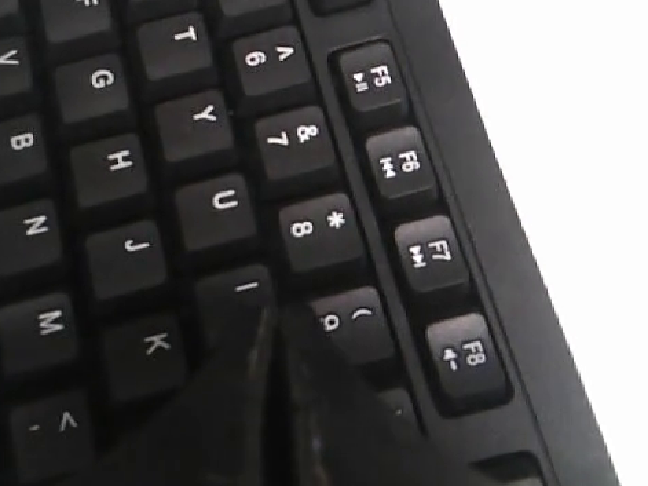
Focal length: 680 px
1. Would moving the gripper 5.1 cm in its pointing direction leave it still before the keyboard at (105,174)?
No.
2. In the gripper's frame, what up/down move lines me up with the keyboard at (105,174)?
It's 3.1 cm up in the gripper's frame.
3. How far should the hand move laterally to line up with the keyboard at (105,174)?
Approximately 3.4 cm left.
